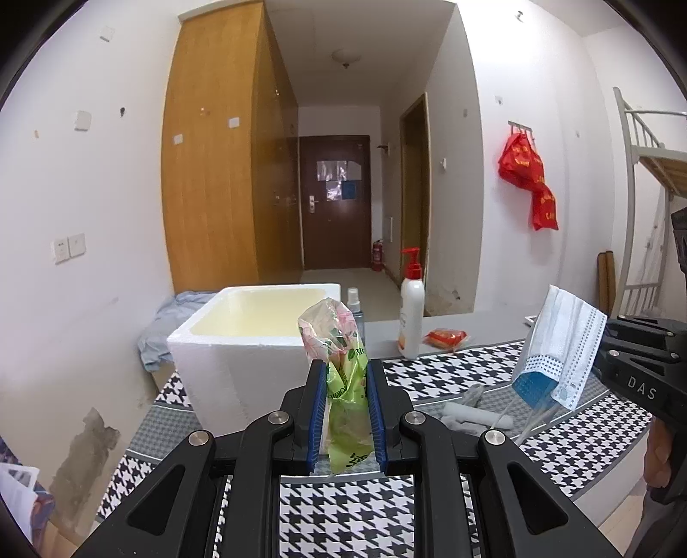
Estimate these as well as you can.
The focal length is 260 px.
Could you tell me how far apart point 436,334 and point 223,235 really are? around 126.7 centimetres
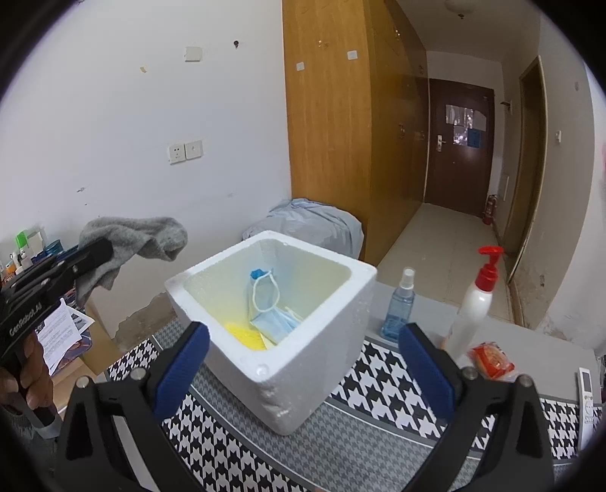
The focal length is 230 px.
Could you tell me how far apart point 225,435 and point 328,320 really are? around 21.4 centimetres
